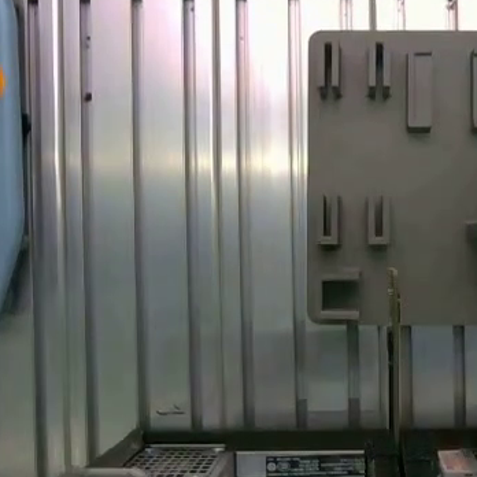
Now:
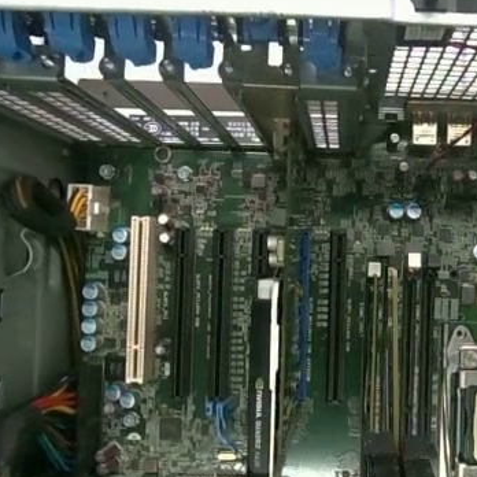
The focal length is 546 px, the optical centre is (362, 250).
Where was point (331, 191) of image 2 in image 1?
out of view
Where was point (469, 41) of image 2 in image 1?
out of view
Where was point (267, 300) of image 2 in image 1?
out of view
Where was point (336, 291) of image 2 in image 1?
out of view
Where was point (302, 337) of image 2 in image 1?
out of view
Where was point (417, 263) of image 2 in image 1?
out of view
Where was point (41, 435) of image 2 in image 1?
out of view
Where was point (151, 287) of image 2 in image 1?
out of view
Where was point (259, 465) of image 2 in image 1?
out of view
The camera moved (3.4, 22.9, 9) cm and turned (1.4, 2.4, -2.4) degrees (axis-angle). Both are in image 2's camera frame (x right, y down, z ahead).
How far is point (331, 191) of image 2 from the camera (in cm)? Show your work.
Same point in image 1: out of view, so can't triangulate
Depth ~ 29.4 cm
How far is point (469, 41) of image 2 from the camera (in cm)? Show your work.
Same point in image 1: out of view, so can't triangulate
Depth ~ 19.0 cm
